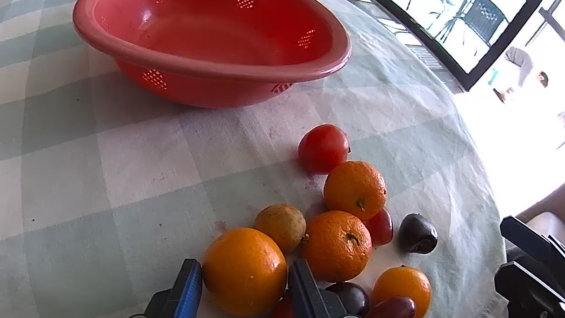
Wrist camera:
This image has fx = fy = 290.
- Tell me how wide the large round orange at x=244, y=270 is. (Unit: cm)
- I'd put it at 3.5 centimeters.
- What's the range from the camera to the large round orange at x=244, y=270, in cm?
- Approximately 11.0 centimeters.
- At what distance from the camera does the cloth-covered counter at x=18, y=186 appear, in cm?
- I'd say 13.1 centimeters.
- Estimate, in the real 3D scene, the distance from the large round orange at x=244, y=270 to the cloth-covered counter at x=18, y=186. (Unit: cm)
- Close to 13.8 centimeters.
